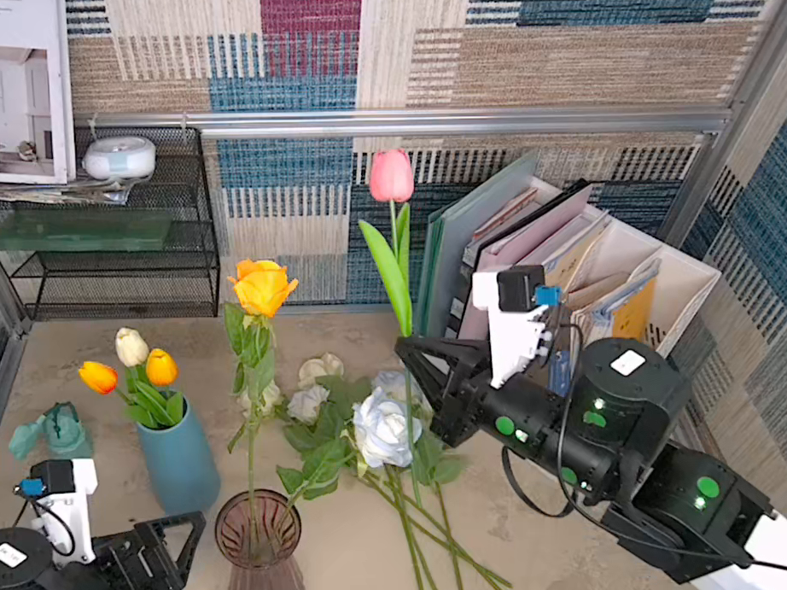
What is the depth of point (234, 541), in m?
0.740
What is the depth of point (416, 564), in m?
0.919
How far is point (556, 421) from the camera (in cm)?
47.7
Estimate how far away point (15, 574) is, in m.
0.439
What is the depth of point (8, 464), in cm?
103.1
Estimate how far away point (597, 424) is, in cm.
43.7
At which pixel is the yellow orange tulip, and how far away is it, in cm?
(161, 368), 72.2 cm
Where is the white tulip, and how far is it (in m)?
(131, 348), 0.746 m
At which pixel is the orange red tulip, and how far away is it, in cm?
(102, 378), 74.3 cm
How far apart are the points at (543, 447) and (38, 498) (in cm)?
41.5
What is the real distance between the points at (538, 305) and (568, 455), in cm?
11.5
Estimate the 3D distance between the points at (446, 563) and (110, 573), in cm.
53.7
